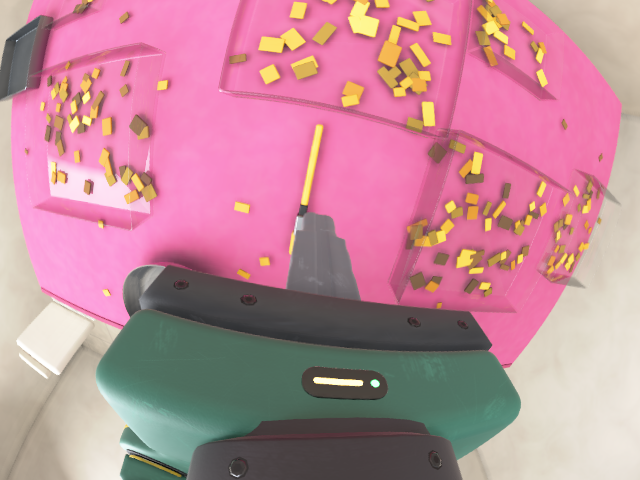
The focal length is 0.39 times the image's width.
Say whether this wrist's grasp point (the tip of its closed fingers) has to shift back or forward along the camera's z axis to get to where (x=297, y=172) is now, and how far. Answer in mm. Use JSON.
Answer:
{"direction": "forward", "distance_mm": 296}

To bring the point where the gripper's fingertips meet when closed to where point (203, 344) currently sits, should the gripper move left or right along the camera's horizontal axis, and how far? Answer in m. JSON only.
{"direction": "left", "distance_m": 0.023}

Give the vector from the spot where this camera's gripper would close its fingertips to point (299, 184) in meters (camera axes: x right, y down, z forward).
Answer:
(-0.038, -0.102, 0.307)

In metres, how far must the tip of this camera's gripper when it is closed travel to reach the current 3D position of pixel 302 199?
0.318

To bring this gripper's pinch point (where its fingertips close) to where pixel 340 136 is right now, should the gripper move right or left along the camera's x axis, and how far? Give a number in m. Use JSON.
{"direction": "right", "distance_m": 0.042}

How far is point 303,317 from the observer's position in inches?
2.59

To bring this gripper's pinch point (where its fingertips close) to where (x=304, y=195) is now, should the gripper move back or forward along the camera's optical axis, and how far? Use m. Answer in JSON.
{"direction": "forward", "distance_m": 0.304}

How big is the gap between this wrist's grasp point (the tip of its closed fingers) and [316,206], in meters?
0.333

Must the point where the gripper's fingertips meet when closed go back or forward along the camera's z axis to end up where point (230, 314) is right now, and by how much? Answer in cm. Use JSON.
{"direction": "back", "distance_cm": 12.5}

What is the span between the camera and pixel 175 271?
6.9cm

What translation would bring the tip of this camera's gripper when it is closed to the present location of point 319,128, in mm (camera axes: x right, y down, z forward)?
(2, -197, 249)

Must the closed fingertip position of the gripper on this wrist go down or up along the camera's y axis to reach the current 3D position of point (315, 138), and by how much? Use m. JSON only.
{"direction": "up", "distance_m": 0.180}

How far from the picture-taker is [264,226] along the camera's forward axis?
528mm

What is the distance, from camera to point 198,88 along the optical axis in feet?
1.304

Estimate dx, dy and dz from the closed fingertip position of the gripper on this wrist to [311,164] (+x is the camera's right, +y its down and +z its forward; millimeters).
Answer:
(-13, -135, 278)

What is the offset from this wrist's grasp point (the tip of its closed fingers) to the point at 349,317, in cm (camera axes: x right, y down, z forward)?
(1.1, 3.0, -11.6)

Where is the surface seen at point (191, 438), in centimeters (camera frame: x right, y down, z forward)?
(-2.6, 4.0, 3.5)

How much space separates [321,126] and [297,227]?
0.670 feet
